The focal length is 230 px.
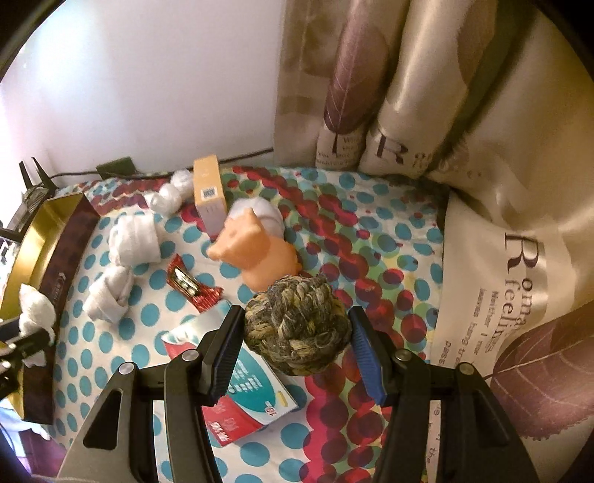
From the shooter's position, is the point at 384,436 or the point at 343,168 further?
the point at 343,168

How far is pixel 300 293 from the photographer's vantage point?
102 millimetres

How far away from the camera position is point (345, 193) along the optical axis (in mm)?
290

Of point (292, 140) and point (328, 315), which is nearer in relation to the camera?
point (328, 315)

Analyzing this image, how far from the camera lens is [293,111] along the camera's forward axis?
239 millimetres

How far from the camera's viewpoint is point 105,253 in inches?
8.84

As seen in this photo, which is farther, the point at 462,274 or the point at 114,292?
the point at 462,274

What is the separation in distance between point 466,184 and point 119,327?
0.43 meters

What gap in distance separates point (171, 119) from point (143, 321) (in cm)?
26.8

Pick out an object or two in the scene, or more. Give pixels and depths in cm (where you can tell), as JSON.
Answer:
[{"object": "woven rope ball", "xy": [298, 329]}, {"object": "tray", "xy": [41, 238]}, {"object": "yellow box", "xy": [210, 193], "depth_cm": 21.1}, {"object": "orange pig toy", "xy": [256, 249], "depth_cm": 16.8}, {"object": "dotted cloth", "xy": [123, 357], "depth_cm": 16.2}, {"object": "red wrapper", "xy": [189, 286], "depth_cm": 18.9}]

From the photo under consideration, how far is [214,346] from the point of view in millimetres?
80

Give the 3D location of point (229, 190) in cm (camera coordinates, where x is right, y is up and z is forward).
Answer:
(-8.8, 8.3, 28.6)

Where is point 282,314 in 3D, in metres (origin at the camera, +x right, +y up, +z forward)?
(-0.006, -0.027, 0.097)

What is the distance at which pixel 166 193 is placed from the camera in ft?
0.78

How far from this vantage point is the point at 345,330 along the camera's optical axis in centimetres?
9.9

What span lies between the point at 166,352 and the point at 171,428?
16.5cm

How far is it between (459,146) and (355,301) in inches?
7.70

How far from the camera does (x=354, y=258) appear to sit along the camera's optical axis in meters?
0.23
